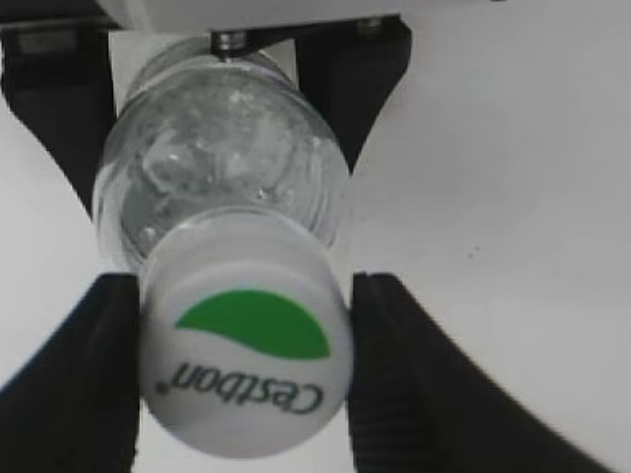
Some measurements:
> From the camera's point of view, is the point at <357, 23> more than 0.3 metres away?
No
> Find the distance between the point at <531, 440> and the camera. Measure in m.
Approximately 0.081 metres
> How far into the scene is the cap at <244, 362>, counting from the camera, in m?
Approximately 0.111 metres
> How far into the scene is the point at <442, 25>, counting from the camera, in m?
Approximately 0.275 metres
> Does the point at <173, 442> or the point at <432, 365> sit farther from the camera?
The point at <173, 442>
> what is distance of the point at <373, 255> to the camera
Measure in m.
Approximately 0.300 metres
